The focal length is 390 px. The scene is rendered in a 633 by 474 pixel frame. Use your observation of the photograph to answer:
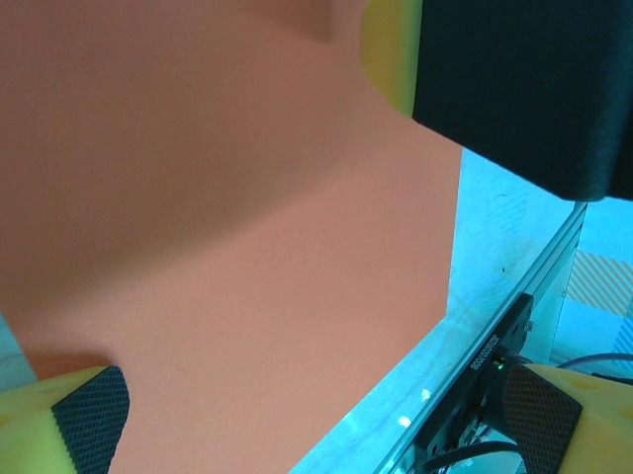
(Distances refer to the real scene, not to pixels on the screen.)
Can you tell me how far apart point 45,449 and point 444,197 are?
0.18 m

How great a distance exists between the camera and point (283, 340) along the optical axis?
5.32 inches

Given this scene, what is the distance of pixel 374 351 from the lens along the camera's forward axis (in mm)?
187

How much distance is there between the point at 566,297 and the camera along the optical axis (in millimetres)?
582

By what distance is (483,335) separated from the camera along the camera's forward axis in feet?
1.05

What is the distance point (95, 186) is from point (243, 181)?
0.121ft

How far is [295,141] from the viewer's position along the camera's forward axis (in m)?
0.11

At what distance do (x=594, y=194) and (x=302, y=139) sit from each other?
75 mm

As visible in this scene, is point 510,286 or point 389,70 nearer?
point 389,70

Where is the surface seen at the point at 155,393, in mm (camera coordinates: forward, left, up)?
(103, 41, -41)

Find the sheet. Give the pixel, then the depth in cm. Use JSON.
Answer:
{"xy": [228, 257], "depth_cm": 10.8}

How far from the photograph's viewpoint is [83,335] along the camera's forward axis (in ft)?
0.28

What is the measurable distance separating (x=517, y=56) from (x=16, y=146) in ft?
0.28

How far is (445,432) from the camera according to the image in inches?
11.22

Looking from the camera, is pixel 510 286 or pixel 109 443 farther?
pixel 510 286

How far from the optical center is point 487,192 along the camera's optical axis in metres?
0.23

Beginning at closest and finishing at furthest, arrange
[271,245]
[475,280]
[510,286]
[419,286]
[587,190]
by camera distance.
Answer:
[587,190] → [271,245] → [419,286] → [475,280] → [510,286]

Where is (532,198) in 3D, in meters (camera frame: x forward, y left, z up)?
(0.312, -0.180, 0.032)
